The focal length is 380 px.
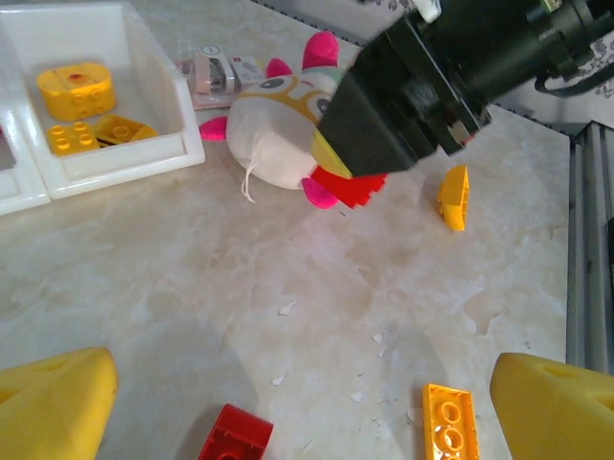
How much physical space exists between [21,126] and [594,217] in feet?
1.80

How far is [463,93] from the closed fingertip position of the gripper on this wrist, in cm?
15.0

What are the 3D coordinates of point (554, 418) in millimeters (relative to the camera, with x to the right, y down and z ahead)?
(50, 36, 73)

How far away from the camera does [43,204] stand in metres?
0.30

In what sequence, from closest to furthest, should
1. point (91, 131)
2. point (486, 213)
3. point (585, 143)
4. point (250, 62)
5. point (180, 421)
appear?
point (180, 421), point (91, 131), point (486, 213), point (250, 62), point (585, 143)

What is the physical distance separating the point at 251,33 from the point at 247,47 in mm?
42

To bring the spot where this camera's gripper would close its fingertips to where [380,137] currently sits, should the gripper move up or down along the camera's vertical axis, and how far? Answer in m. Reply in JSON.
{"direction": "up", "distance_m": 0.083}

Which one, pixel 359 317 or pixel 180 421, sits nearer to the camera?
pixel 180 421

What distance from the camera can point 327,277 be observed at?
1.011 ft

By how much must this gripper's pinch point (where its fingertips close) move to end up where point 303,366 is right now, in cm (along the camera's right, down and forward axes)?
(0.1, 5.8, 16.7)

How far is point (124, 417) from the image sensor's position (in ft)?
0.73

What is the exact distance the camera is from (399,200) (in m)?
0.38

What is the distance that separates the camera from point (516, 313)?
0.32 m

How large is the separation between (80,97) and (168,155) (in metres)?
0.11

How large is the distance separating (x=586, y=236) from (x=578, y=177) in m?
0.11

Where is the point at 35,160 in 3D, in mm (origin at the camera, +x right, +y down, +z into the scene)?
(-186, -51, 261)

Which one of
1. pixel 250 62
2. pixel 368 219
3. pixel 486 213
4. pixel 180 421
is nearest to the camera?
pixel 180 421

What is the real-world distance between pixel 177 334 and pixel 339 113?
0.18m

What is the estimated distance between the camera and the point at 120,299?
0.27m

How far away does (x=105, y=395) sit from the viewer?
90 mm

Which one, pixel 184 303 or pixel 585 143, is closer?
pixel 184 303

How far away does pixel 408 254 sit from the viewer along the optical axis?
0.34 meters

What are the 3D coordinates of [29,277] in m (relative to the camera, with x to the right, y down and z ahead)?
(-0.191, 0.031, 0.263)

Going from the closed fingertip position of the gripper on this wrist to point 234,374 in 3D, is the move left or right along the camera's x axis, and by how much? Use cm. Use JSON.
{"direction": "left", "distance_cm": 4.5}

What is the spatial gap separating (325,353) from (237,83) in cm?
31.4

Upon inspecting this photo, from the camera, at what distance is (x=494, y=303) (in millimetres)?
323

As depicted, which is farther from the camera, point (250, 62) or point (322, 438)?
point (250, 62)
